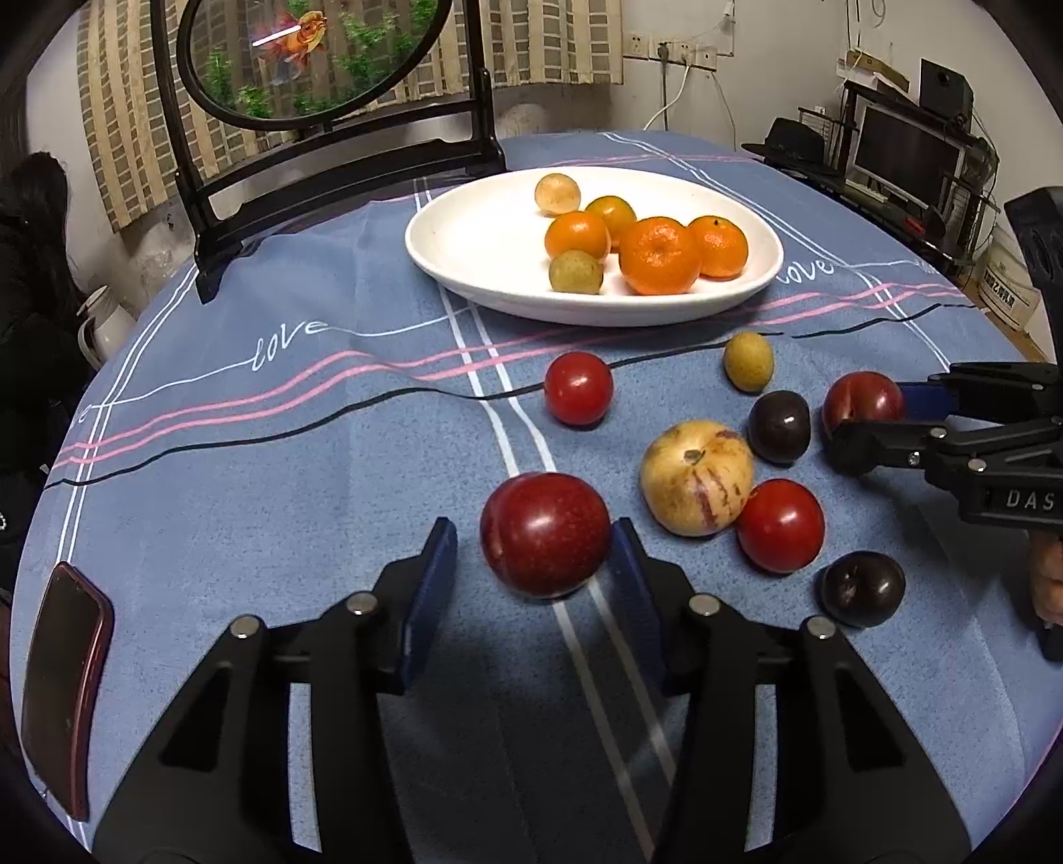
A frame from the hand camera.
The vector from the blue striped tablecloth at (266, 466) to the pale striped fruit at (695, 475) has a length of 17.7 cm.
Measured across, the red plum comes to 3.6 cm.
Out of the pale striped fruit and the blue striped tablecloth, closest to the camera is the pale striped fruit.
